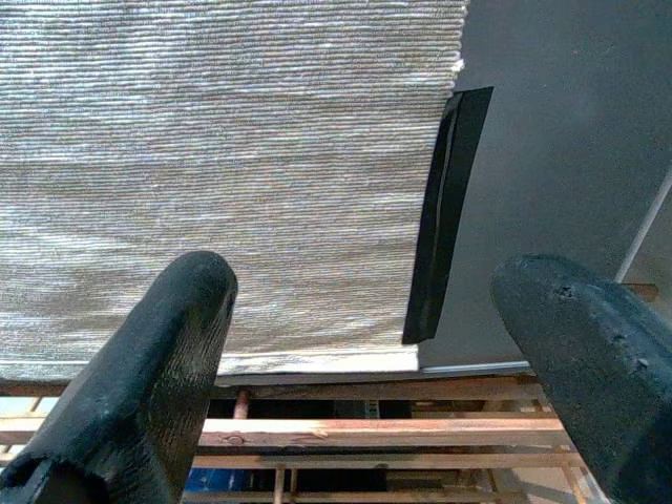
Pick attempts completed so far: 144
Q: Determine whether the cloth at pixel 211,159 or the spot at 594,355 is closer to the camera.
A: The spot at 594,355.
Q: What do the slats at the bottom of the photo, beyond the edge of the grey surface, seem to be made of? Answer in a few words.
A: Wood
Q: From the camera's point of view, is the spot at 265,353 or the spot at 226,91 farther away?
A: The spot at 265,353.
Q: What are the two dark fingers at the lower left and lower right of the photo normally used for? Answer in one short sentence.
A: They are used to grip and pick up objects.
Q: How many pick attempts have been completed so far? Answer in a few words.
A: 144 pick attempts
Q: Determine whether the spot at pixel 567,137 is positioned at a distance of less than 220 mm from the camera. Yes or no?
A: Yes.
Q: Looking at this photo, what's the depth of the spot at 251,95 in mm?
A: 148 mm.
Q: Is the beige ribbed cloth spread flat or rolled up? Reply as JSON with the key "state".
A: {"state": "spread flat"}
